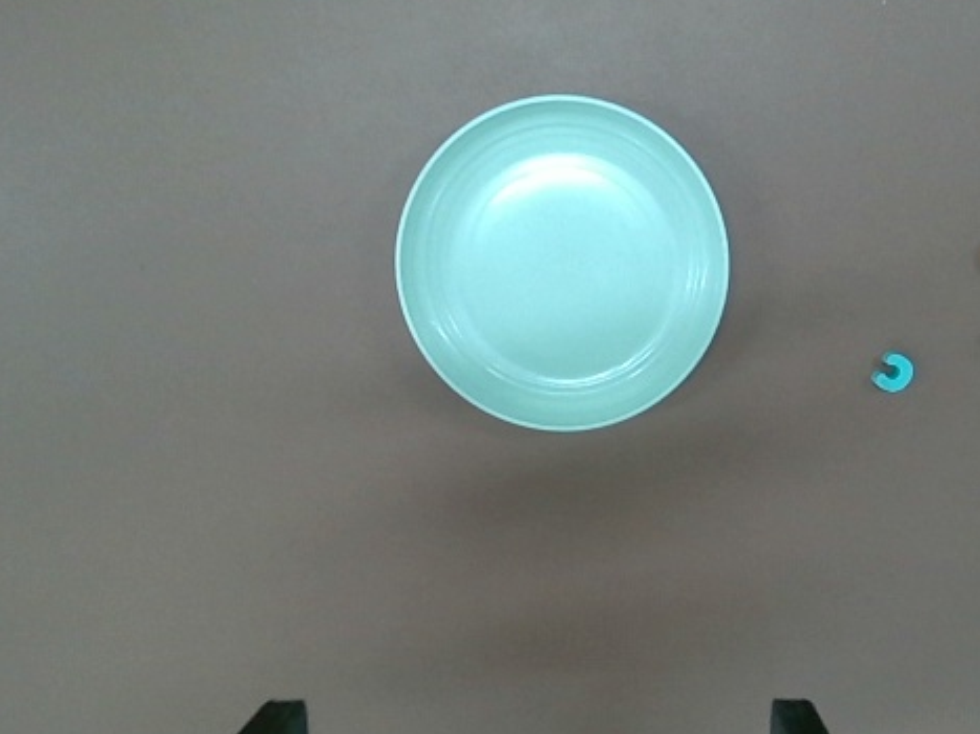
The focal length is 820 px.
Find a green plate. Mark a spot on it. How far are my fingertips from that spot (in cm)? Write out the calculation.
Where the fingertips would meet: pixel (541, 721), depth ≈ 16.4 cm
Green plate: pixel (565, 256), depth ≈ 49.9 cm
Forward = object depth - fingertip depth = 49.9 - 16.4 = 33.5 cm
Right of the fingertips ≈ -0.6 cm
Down from the fingertips ≈ -15.9 cm
Straight-line distance = √(forward² + right² + down²) = √(33.5² + (-0.6)² + (-15.9)²) = 37.1 cm
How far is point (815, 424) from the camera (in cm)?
53.7
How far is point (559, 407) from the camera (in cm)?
51.1
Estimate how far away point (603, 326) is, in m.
0.510
